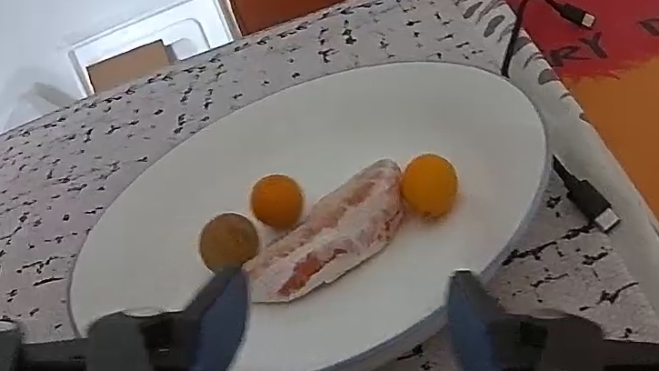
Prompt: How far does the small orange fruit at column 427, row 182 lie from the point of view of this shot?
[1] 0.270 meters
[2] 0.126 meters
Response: [1]

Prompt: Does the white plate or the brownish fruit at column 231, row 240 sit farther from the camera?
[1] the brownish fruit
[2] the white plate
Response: [2]

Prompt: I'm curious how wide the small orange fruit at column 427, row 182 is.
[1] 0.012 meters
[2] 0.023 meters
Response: [2]

